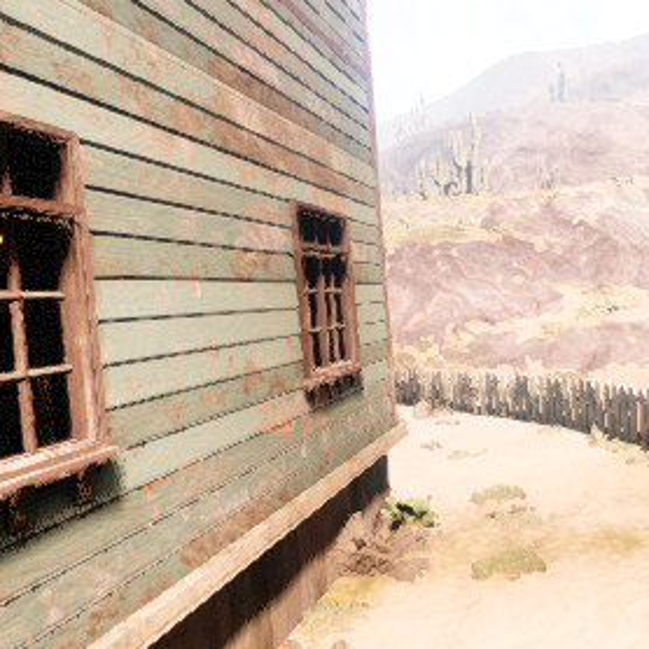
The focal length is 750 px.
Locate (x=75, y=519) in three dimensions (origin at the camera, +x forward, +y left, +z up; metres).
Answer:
(3.53, 1.09, -0.88)

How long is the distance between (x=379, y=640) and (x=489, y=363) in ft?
60.1

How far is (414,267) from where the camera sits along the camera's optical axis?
2925cm

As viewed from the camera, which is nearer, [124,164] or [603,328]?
[124,164]

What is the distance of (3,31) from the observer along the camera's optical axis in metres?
3.35

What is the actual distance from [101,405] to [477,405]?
42.0ft

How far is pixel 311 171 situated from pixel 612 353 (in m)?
16.9

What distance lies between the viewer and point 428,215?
118 feet

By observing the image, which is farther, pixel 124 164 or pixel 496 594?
pixel 496 594

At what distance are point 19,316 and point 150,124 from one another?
1.47 meters

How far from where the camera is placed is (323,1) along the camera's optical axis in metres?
7.30

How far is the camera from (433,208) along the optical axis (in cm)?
3668

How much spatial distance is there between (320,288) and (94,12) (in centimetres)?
328

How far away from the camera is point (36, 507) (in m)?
3.30

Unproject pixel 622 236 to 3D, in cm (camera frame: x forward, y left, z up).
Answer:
(3017, -1265, 372)

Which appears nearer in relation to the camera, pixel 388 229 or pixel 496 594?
pixel 496 594

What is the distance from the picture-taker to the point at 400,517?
27.0 ft

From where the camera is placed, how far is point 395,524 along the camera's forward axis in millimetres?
8393

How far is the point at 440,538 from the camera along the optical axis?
7485mm

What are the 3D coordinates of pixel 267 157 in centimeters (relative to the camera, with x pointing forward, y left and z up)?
(576, 39, 126)

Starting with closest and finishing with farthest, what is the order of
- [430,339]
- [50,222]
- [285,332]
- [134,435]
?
1. [50,222]
2. [134,435]
3. [285,332]
4. [430,339]

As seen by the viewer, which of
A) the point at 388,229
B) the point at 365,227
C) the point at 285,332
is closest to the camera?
the point at 285,332

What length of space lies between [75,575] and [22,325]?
1.13 meters
